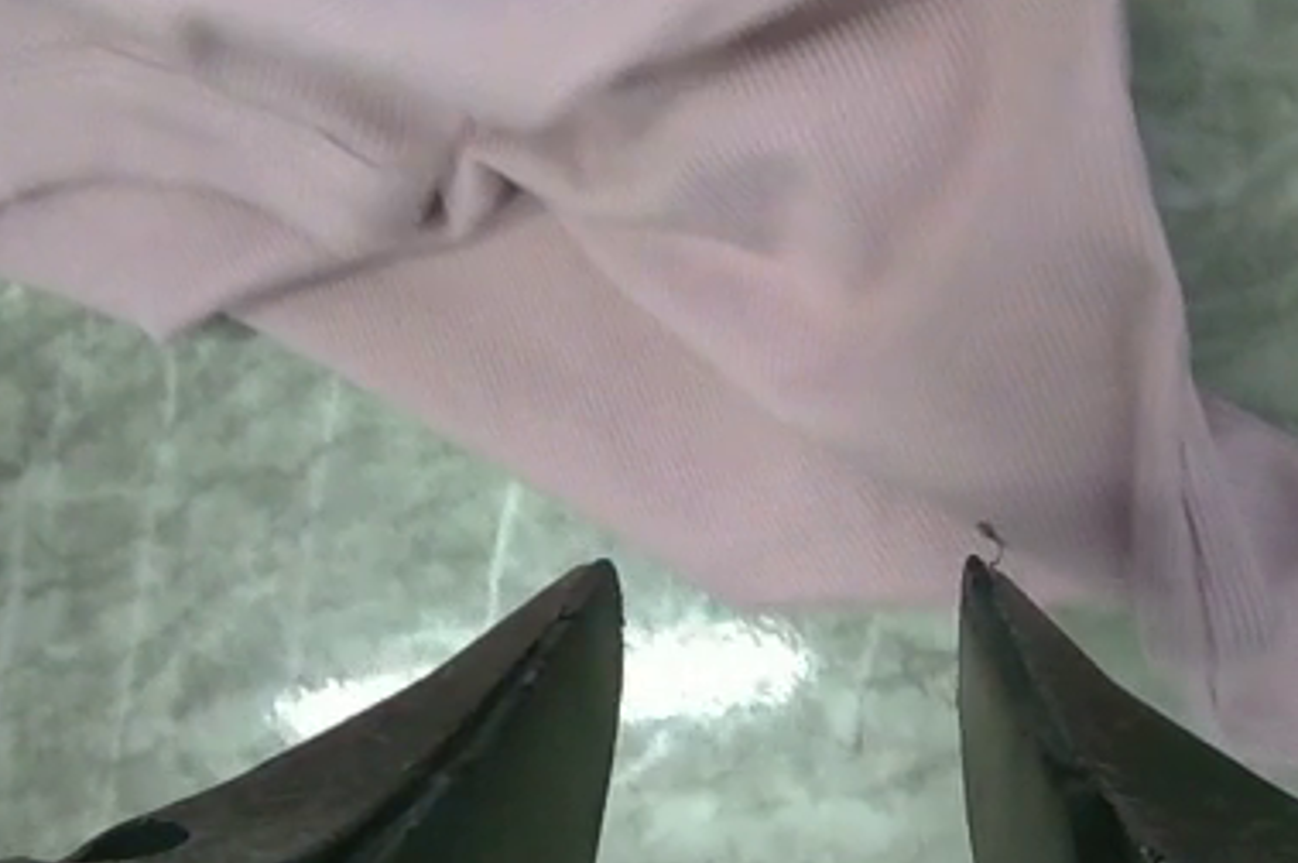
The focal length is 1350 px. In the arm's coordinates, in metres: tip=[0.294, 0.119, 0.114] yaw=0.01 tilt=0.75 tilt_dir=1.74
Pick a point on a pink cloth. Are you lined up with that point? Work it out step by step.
Pink cloth: at (604, 49)
Where the gripper would land if lowered straight down: (874, 485)
Gap right in the image: about -0.030 m
Gap up in the image: about 0.065 m
Image right, in the arm's axes = (cos(yaw), sin(yaw)) = (cos(0.01), sin(0.01)) = (1.000, 0.010)
Image up, in the arm's axes = (-sin(yaw), cos(yaw)) = (-0.010, 1.000)
Move = gap right * image right + gap up * image up = -0.030 * (1.000, 0.010) + 0.065 * (-0.010, 1.000) = (-0.031, 0.065) m
New position = tip + move = (0.294, 0.119) + (-0.031, 0.065) = (0.263, 0.184) m
Length of the move = sqrt((-0.031)^2 + 0.065^2) = 0.072 m
Lined up (within 0.02 m)? 0.072 >= 0.02, so no
